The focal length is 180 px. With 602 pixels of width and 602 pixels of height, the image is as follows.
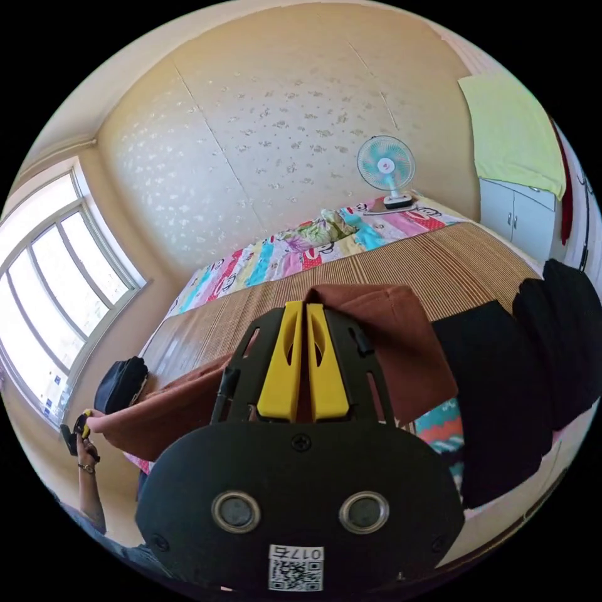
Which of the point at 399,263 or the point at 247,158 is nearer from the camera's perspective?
the point at 399,263

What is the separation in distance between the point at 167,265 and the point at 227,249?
97.5 cm

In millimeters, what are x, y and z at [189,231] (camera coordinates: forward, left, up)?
(1624, 1263, 857)

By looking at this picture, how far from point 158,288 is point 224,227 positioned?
1139mm

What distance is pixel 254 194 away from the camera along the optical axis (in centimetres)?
141.5

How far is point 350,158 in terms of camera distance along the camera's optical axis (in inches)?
46.22

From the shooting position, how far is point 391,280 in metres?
0.65

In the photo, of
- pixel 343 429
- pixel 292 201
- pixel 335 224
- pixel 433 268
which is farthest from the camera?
pixel 292 201

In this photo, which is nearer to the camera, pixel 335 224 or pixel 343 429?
pixel 343 429

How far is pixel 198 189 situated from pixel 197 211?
235 mm

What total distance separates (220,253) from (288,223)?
0.84 meters

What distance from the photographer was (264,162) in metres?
1.22

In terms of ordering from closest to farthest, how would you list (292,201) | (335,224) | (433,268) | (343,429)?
(343,429) < (433,268) < (335,224) < (292,201)

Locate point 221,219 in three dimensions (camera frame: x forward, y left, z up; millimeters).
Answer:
(1562, 829, 907)

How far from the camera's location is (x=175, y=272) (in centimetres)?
196.3

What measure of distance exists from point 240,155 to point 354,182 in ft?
3.47

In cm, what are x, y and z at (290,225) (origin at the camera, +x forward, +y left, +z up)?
(161.5, 11.7, 80.7)

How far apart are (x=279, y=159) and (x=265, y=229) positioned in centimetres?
69.4

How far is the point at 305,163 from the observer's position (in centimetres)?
123.5

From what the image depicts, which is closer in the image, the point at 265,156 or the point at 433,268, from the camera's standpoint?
the point at 433,268

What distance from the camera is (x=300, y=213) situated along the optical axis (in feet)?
5.06

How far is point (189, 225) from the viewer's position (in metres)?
1.58

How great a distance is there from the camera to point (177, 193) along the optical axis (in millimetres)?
1322
